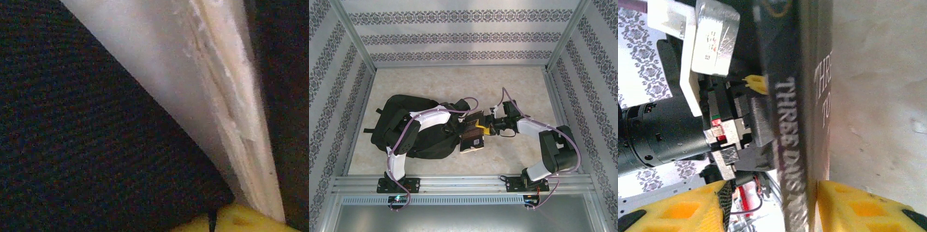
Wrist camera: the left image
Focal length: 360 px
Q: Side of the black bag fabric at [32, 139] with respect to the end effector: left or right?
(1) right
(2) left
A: 2
